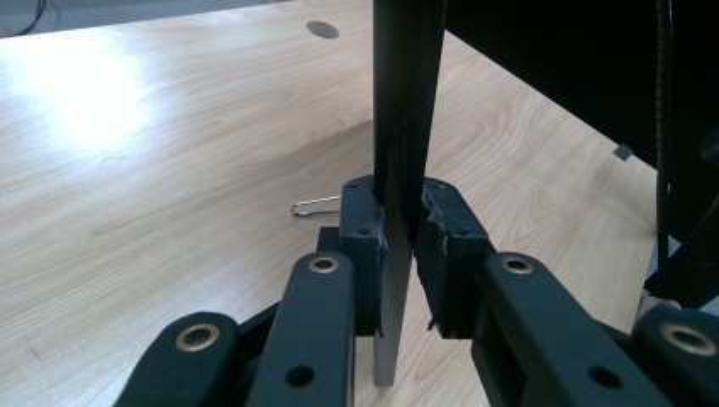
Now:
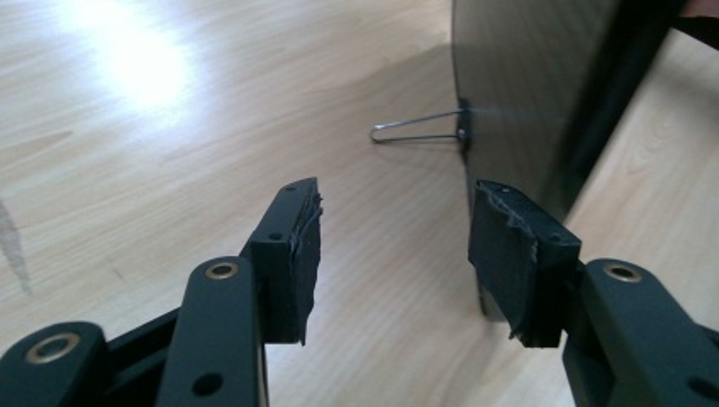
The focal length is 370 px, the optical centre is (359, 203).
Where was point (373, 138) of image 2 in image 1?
[295, 212]
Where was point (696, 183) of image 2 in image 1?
[568, 250]
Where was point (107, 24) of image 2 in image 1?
[43, 93]
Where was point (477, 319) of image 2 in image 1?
[371, 384]
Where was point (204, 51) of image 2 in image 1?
[141, 123]
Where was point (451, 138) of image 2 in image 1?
hidden
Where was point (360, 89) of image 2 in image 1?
[287, 163]
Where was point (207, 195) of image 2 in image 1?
[133, 270]
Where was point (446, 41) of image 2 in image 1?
[370, 116]
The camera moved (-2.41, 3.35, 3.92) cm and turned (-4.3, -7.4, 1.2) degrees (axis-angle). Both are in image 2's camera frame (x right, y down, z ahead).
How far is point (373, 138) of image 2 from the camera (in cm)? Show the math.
Same point in image 1: (295, 212)
Lens distortion: small
Corrected for the turn = (295, 212) rotated by (4.3, 7.4, -1.2) degrees = (343, 185)
Disparity in y = 185 - 138 = 47 px
Pixels from centre = 185 - 203 = -18 px
Depth = (focal length * move down - pixels from centre * move ahead) / disparity = (370 * 3.35 - (-18) * 3.92) / 47 = (1239.5 - (-70.56)) / 47 = 1310.06 / 47 = 27.9 cm
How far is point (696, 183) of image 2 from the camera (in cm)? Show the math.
Same point in image 1: (568, 250)
Lens distortion: small
Corrected for the turn = (568, 250) rotated by (4.3, 7.4, -1.2) degrees = (635, 220)
Disparity in x = 635 - 696 = -61 px
Pixels from centre = 635 - 359 = 276 px
Depth = (focal length * move right - pixels from centre * move ahead) / disparity = (370 * (-2.41) - 276 * 3.92) / (-61) = (-891.7 - 1081.92) / (-61) = -1973.62 / (-61) = 32.4 cm
